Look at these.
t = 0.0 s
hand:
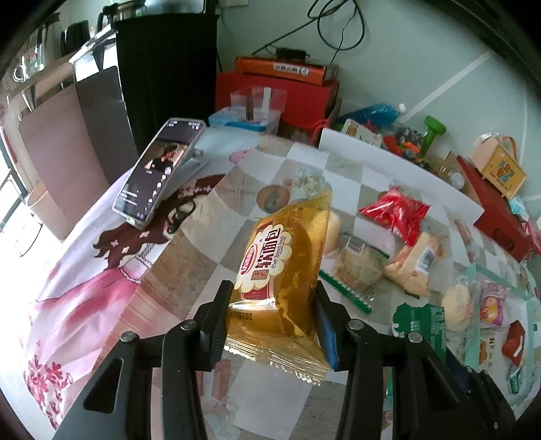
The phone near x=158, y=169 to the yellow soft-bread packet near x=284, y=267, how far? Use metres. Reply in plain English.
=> Estimated: 0.227 metres.
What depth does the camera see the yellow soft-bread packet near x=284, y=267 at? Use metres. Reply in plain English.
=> 0.094 metres, roughly.
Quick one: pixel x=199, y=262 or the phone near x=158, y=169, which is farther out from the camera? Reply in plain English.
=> I'd go with the phone near x=158, y=169.
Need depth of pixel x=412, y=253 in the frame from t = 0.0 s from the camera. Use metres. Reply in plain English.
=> Pixel x=412, y=253 in the frame from t = 0.0 s sits about 0.186 metres away.
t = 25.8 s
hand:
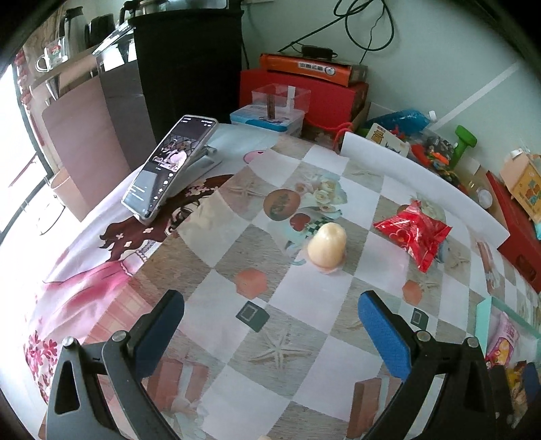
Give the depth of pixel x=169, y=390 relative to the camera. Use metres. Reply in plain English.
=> I'd estimate 0.124 metres.
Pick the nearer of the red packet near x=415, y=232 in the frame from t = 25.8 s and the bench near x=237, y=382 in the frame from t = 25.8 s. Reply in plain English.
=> The nearer one is the bench.
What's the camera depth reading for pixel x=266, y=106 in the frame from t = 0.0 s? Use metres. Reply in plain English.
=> Somewhere near 0.445 metres.
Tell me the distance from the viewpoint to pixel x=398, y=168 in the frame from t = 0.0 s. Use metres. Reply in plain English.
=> Maybe 0.319 metres.
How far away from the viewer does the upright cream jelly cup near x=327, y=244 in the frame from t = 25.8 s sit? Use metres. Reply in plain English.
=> Roughly 0.182 metres.
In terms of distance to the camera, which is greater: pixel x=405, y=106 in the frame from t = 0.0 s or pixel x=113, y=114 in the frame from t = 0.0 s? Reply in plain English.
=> Pixel x=405, y=106 in the frame from t = 0.0 s is more distant.
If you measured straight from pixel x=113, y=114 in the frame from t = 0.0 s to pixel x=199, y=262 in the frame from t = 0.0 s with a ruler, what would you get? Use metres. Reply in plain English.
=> Roughly 0.426 metres in a straight line.
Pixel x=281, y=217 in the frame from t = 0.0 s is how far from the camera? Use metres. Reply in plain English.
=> It's 0.115 metres away.
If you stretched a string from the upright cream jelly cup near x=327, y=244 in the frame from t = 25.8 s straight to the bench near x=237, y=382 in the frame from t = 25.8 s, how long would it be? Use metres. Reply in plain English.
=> Just about 0.144 metres.
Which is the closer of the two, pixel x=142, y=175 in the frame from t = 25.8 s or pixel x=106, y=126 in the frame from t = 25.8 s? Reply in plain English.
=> That would be pixel x=142, y=175 in the frame from t = 25.8 s.
